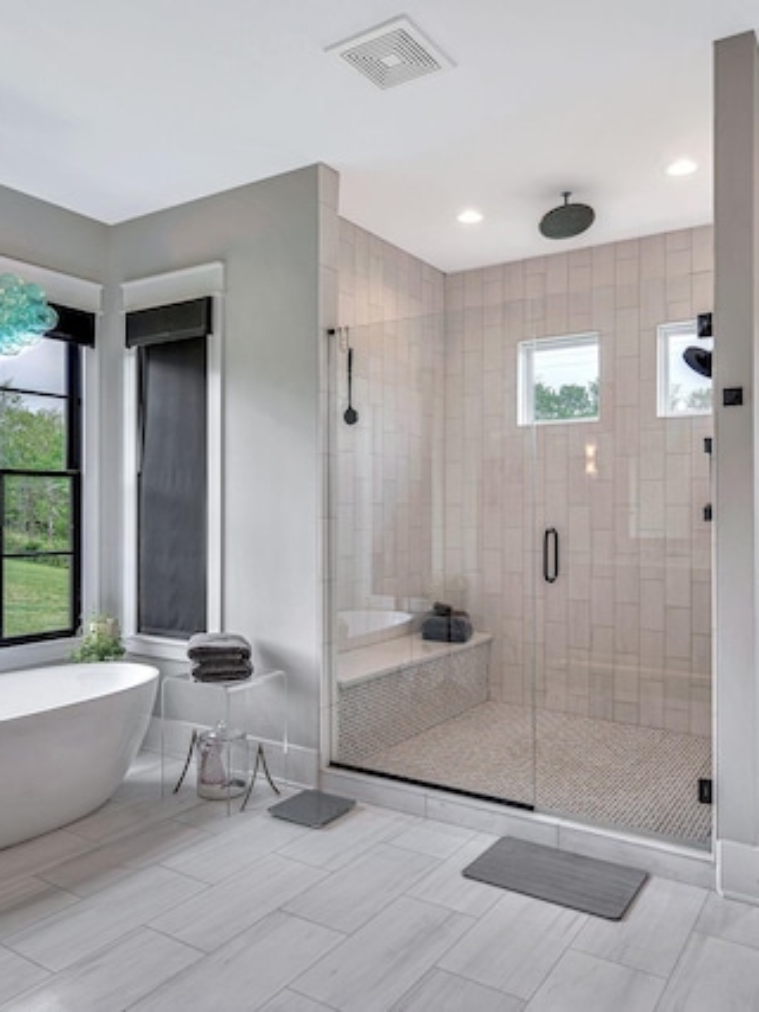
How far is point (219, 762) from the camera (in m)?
3.502
